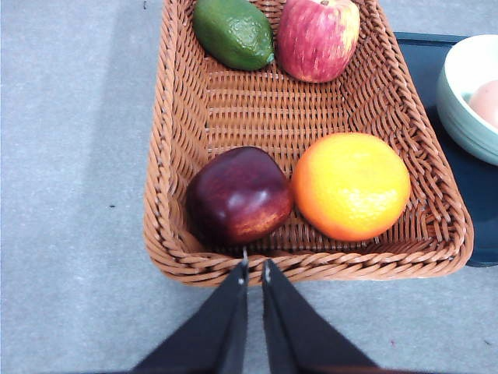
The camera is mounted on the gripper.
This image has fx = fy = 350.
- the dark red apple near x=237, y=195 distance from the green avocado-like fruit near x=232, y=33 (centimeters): 16.6
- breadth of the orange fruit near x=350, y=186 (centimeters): 7.3
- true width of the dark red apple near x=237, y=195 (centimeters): 7.0
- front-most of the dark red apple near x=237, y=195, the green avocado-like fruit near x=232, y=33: dark red apple
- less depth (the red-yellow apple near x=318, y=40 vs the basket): basket
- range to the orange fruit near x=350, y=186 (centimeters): 21.5
